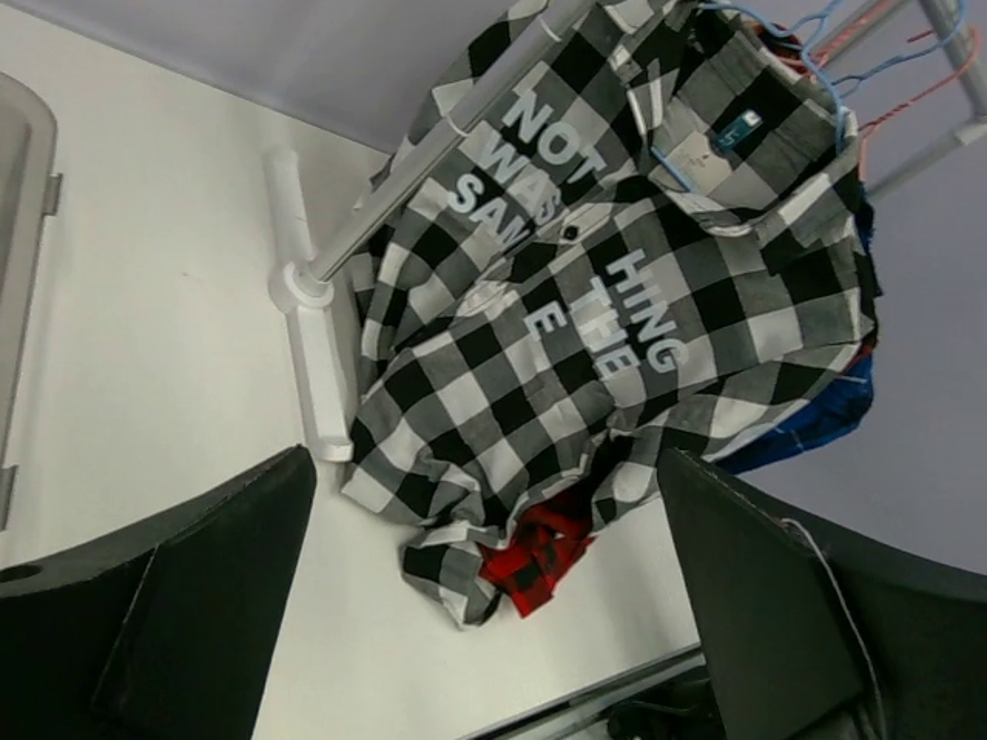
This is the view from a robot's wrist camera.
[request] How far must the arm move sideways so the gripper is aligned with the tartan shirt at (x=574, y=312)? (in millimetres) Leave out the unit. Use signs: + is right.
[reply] 71
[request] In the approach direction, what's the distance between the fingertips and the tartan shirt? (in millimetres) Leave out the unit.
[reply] 318
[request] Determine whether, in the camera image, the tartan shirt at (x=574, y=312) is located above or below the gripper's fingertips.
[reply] above
